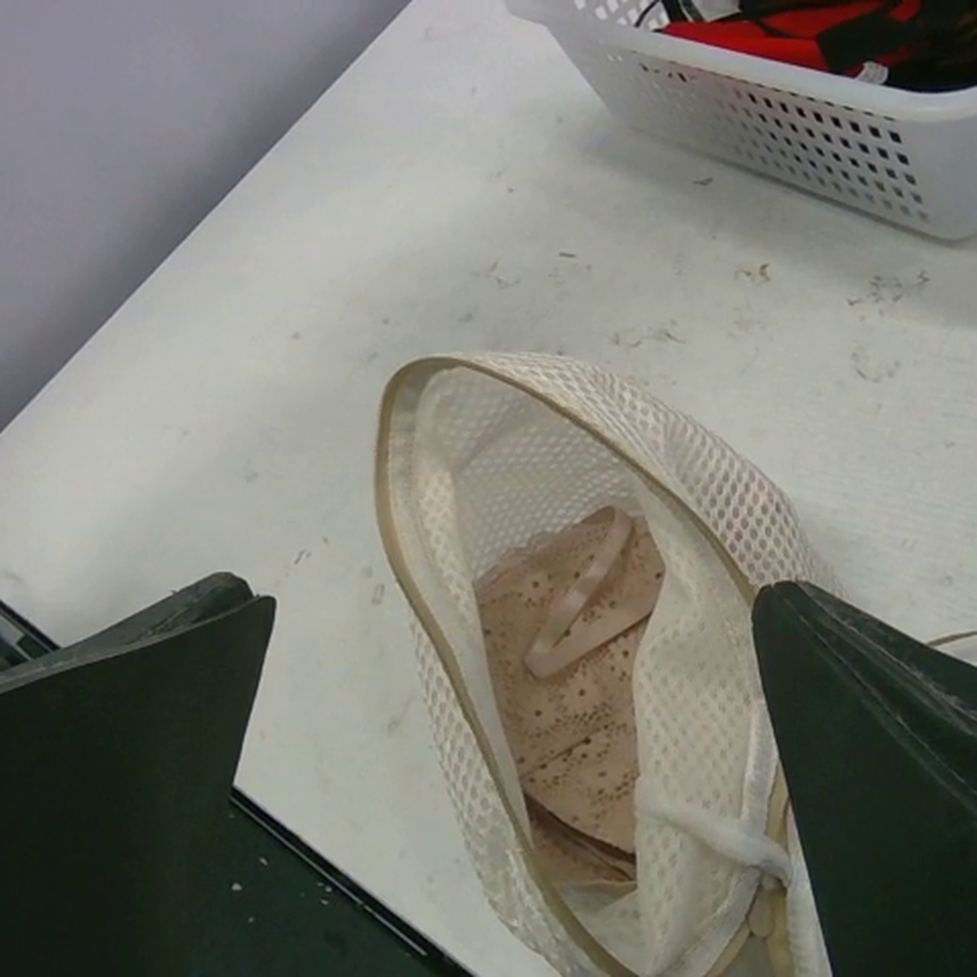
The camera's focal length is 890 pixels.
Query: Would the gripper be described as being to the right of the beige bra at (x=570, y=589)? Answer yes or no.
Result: No
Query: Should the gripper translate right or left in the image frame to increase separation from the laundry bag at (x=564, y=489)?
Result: Left
